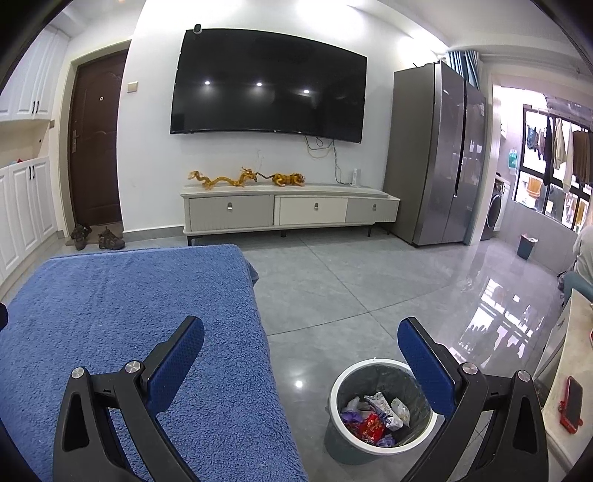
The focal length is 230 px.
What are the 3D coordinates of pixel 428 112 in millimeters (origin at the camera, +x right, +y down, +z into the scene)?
(1076, -1180, 1426)

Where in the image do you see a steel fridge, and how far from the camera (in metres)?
(437, 156), 1.511 metres

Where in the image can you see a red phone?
[572,404]

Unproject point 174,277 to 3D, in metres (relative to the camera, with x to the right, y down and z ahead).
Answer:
(-0.236, 0.045, 0.378)

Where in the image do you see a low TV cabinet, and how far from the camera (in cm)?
[289,211], 163.1 cm

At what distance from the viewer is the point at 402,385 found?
46.0 cm

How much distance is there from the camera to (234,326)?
11.46 inches

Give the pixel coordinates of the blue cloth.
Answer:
[129,296]

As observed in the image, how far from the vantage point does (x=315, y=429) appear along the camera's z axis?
523 mm

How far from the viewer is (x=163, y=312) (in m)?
0.292

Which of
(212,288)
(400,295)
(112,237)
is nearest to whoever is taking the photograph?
(212,288)

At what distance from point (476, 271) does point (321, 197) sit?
150.6 cm

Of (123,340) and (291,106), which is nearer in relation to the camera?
(123,340)

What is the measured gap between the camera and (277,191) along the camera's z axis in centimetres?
153.3

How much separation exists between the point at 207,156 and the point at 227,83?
1.881ft

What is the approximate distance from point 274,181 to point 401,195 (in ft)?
3.832

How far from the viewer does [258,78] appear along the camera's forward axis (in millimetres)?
1293

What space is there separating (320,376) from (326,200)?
1.290 metres

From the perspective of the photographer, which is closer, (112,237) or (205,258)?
(205,258)

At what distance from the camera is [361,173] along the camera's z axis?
2.017 m

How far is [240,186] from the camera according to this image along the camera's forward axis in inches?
60.99
